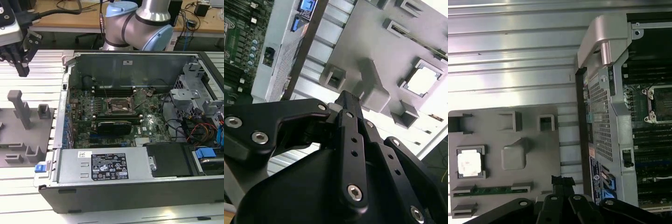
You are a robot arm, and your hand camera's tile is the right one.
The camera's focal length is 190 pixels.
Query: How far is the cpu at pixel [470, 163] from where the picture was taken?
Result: 13.3 in
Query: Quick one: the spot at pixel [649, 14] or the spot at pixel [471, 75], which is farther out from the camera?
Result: the spot at pixel [471, 75]
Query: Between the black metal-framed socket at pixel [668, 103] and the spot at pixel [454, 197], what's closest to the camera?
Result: the spot at pixel [454, 197]
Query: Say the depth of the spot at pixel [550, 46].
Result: 15.1 in
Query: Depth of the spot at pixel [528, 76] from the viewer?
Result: 14.8 in
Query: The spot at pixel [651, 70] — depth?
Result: 14.8 in
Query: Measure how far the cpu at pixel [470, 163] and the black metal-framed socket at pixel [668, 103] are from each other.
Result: 15.9 in
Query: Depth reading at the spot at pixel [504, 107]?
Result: 14.4 in
